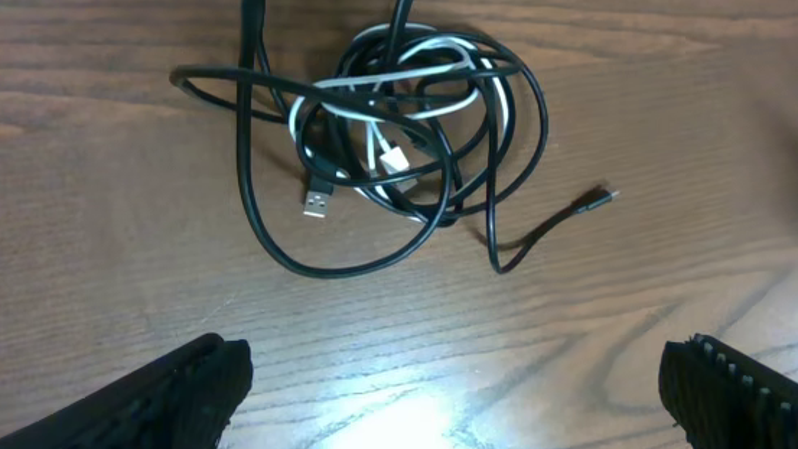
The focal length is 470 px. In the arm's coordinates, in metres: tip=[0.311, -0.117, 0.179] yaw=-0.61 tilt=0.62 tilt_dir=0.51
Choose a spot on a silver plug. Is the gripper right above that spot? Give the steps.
Silver plug: pixel (316, 204)
Where the gripper would land: (359, 283)
Gap right in the image ~ -0.027 m
Gap up in the image ~ 0.045 m
Image right, in the arm's axes = (cos(yaw), sin(yaw)) = (cos(-0.61), sin(-0.61)) = (0.820, -0.573)
Image up, in the arm's axes = (-sin(yaw), cos(yaw)) = (0.573, 0.820)
Move = gap right * image right + gap up * image up = -0.027 * (0.820, -0.573) + 0.045 * (0.573, 0.820) = (0.004, 0.052) m
New position = tip + move = (0.311, -0.117) + (0.004, 0.052) = (0.315, -0.065) m
Length of the move = sqrt(0.004**2 + 0.052**2) = 0.052 m
Lined up (within 0.02 m)? 0.052 >= 0.02, so no
